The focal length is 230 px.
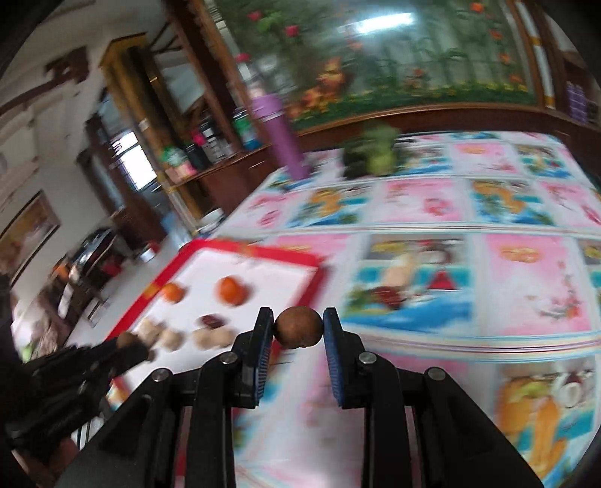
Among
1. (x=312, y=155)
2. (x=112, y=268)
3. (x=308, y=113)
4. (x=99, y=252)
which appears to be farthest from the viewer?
(x=112, y=268)

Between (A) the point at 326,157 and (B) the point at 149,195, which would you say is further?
(B) the point at 149,195

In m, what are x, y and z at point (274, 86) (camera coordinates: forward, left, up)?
(1.161, 0.143, 1.041)

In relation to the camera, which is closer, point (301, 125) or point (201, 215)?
point (301, 125)

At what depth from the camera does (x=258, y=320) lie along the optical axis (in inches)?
4.17

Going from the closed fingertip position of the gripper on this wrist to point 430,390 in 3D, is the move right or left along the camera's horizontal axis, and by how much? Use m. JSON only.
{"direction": "right", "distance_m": 0.042}

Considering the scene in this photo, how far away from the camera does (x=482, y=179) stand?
267 mm

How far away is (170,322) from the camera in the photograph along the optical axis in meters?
0.273

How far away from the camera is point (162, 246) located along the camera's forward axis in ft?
9.825

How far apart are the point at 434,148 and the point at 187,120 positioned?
2.224 m

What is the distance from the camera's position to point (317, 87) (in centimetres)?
105.5

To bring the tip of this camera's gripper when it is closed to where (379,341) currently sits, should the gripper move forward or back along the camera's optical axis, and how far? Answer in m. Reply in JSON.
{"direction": "forward", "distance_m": 0.042}

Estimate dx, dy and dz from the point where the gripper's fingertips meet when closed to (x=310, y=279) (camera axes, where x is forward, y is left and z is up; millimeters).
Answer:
(94, -11, 12)

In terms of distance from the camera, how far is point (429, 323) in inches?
6.41

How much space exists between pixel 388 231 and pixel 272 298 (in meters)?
0.161

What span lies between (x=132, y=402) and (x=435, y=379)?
0.102m

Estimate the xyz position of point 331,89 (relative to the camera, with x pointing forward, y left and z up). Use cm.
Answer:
(104.9, -18.6, 91.8)

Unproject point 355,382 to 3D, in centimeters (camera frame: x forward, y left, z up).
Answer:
(6.9, -2.0, -4.4)

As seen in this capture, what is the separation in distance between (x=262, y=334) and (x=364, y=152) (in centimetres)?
36.0

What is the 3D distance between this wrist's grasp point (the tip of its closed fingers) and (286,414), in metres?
0.092

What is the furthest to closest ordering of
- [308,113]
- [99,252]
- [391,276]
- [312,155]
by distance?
[99,252] > [308,113] > [312,155] > [391,276]

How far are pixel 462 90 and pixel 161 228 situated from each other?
13.159 ft

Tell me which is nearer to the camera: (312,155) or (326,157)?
(326,157)

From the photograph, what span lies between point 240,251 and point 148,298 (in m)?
0.182

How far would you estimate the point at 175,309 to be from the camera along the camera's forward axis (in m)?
0.292

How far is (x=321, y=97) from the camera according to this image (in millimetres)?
1094

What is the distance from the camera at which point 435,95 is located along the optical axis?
82.6cm
